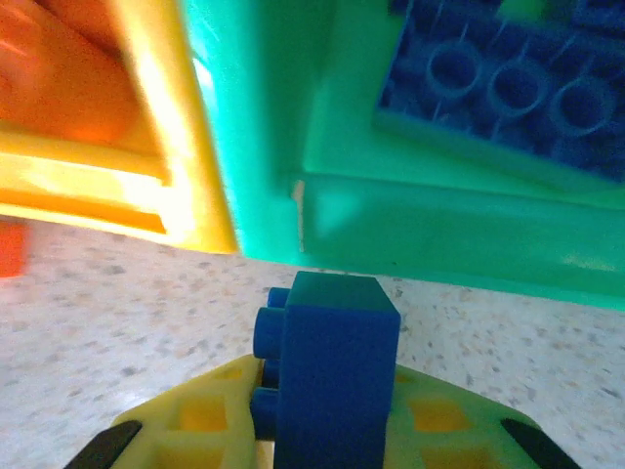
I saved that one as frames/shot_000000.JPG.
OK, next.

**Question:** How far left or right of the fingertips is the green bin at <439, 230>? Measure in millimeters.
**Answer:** 25 mm to the right

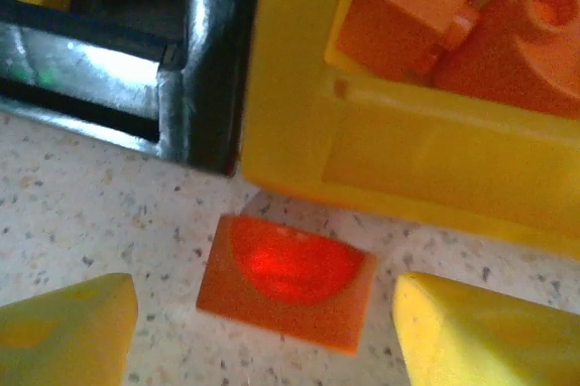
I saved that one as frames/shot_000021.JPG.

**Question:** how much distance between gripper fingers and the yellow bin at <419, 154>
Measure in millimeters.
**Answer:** 51 mm

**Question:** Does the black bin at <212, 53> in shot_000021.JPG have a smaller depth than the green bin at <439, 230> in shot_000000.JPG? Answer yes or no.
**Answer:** Yes

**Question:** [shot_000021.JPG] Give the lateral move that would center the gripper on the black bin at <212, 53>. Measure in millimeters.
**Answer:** 8 mm to the left

